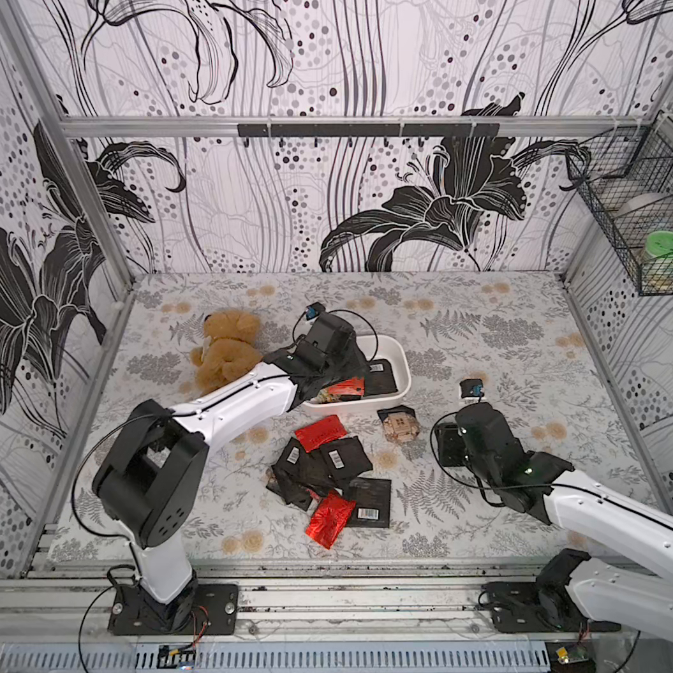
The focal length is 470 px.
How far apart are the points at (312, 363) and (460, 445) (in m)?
0.28
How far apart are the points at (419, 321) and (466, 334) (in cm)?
11.6
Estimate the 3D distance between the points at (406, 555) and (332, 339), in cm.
41.6
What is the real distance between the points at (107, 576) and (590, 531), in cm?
72.6
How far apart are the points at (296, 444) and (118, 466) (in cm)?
46.6
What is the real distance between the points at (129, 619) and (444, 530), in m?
0.55
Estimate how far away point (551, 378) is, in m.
1.04
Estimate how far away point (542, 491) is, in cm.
58.5
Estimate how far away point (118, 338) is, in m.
1.14
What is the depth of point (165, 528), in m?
0.49
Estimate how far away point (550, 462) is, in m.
0.62
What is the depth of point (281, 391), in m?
0.61
